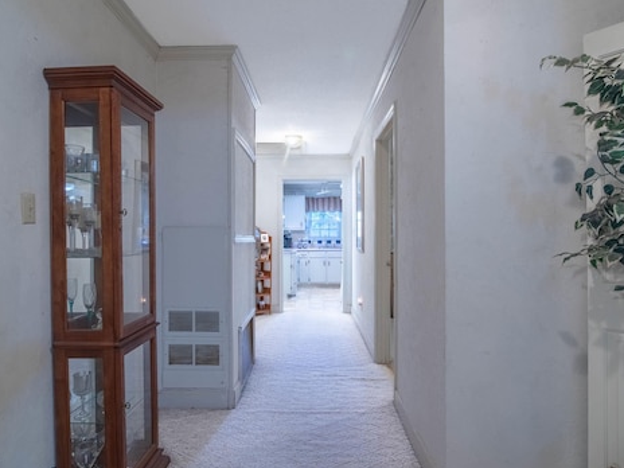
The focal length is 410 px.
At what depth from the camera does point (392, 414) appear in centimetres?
271

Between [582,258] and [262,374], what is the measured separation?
267 centimetres

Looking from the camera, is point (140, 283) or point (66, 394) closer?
point (66, 394)

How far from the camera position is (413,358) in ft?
7.63

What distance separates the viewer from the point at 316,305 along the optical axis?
7.10 metres

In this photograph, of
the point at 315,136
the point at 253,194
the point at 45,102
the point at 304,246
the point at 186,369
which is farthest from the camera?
the point at 304,246

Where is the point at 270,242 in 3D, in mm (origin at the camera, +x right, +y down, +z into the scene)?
(-644, 143, 6422)

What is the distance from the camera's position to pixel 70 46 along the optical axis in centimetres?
189

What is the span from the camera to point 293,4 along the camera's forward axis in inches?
91.8

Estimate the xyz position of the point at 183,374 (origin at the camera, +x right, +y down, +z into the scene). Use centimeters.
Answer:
(-91, 100, 289)

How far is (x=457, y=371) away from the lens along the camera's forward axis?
1.73 meters

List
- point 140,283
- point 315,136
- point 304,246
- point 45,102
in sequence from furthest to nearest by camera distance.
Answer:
point 304,246
point 315,136
point 140,283
point 45,102

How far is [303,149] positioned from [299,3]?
12.3 feet

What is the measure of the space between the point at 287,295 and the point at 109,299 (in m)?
6.57

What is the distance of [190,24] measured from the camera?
8.47 ft

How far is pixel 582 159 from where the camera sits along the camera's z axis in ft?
5.67

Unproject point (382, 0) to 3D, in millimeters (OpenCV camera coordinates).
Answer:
(391, -1289, 2286)

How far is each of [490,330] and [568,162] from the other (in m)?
0.79

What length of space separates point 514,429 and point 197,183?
93.8 inches

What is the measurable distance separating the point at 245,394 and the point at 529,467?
6.59 ft

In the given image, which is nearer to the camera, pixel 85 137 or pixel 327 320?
pixel 85 137

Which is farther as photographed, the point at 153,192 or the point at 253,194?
the point at 253,194

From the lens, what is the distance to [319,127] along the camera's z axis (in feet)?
16.2
